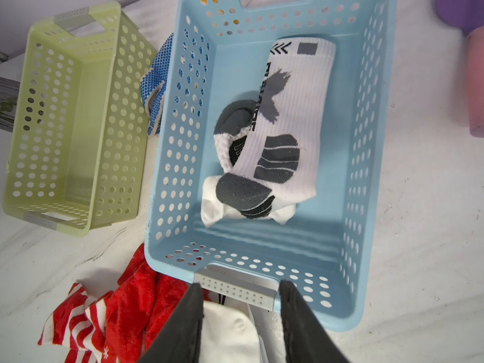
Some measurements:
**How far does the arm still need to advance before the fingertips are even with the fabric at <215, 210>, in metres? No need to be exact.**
0.15 m from the fingertips.

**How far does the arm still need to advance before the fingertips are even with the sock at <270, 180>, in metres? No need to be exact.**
0.11 m from the fingertips.

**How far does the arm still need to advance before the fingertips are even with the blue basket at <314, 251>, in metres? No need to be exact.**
0.12 m from the fingertips.

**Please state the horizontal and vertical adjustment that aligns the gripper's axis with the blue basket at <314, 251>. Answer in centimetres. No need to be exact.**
The gripper should go 9 cm right and 9 cm down.

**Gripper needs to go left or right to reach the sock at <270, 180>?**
I'm going with right.

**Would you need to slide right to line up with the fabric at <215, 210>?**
No

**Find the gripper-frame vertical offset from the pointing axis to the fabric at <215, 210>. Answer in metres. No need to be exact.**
The gripper's vertical error to the fabric at <215, 210>, expressed in its own frame, is 0.06 m down.

